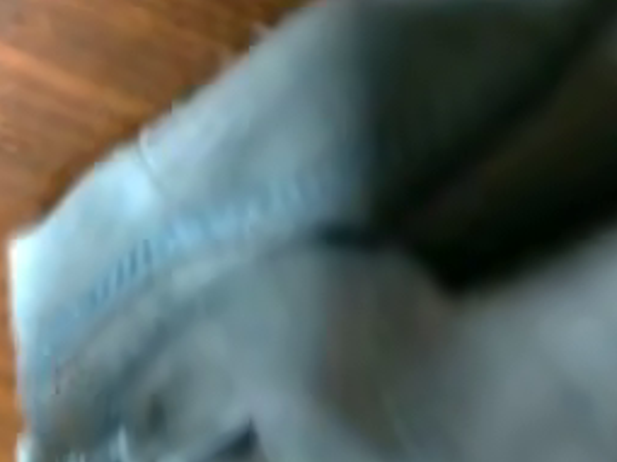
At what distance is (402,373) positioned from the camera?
0.266 feet

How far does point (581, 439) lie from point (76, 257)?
0.183 feet

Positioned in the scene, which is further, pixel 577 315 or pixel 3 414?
pixel 3 414

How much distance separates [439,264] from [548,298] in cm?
1.1

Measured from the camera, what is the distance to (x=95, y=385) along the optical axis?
84mm

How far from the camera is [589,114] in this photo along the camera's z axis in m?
0.068

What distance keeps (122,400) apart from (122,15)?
43mm

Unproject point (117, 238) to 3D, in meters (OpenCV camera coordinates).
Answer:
(-0.019, 0.001, 0.076)

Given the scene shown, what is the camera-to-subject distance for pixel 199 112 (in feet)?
0.226

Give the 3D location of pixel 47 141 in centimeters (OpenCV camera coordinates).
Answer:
(-2.5, -0.9, 7.2)

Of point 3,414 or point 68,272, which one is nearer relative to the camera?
point 68,272

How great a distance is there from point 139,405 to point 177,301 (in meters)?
0.015

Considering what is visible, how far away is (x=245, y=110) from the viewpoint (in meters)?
0.068

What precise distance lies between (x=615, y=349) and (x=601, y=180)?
0.063 ft

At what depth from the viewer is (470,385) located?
0.082 metres

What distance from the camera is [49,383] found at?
0.086 m

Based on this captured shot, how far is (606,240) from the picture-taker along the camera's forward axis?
0.075 m

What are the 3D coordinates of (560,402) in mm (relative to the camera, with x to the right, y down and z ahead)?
(25, 18, 84)

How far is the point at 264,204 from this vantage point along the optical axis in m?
0.073

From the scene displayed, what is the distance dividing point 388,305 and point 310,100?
2.2cm
